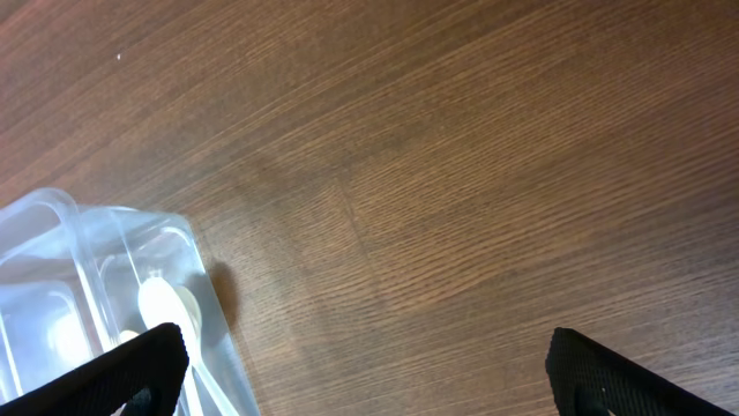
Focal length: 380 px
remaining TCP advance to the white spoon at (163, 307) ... 13.7 cm
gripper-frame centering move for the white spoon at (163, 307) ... Left by 14.4 cm; down by 10.3 cm
